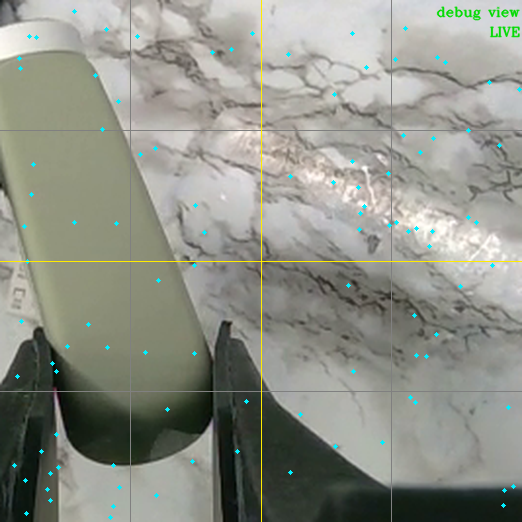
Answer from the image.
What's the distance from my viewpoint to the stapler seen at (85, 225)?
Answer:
15.6 cm
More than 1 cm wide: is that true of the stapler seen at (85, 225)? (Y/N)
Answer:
Y
